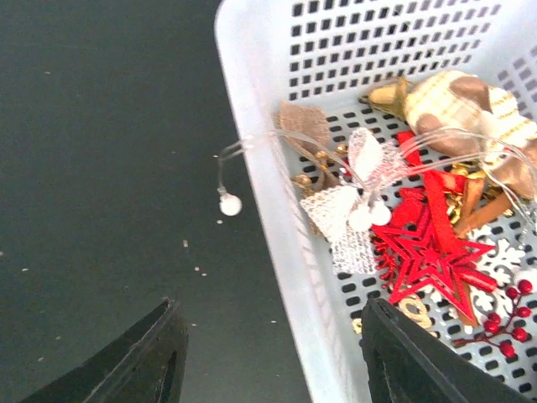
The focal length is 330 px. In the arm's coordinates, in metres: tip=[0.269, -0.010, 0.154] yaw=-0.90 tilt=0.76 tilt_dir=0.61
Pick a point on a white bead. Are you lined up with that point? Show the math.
White bead: at (230, 203)
Spot straight below the gripper: (261, 309)
Error right in the image: about -0.024 m
Error up in the image: about 0.075 m
Image right, in the arm's axes = (cos(yaw), sin(yaw)) = (cos(-0.90), sin(-0.90)) = (0.622, -0.783)
Image up, in the arm's axes = (-sin(yaw), cos(yaw)) = (0.783, 0.622)
Move = error right * image right + error up * image up = -0.024 * (0.622, -0.783) + 0.075 * (0.783, 0.622) = (0.044, 0.065) m
Goal = tip + move = (0.269, -0.010) + (0.044, 0.065) = (0.313, 0.055) m
Distance to move = sqrt(0.044^2 + 0.065^2) = 0.078 m
Lined up (within 0.02 m)? 0.078 >= 0.02, so no
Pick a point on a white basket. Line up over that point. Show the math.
White basket: at (315, 52)
Spot straight below the gripper: (261, 309)
Error right in the image: about 0.035 m
Error up in the image: about 0.175 m
Image right, in the arm's axes = (cos(yaw), sin(yaw)) = (cos(-0.90), sin(-0.90)) = (0.622, -0.783)
Image up, in the arm's axes = (-sin(yaw), cos(yaw)) = (0.783, 0.622)
Move = error right * image right + error up * image up = 0.035 * (0.622, -0.783) + 0.175 * (0.783, 0.622) = (0.159, 0.081) m
Goal = tip + move = (0.269, -0.010) + (0.159, 0.081) = (0.428, 0.071) m
Distance to move = sqrt(0.159^2 + 0.081^2) = 0.178 m
Lined up before the move (within 0.02 m)? 0.178 >= 0.02, so no
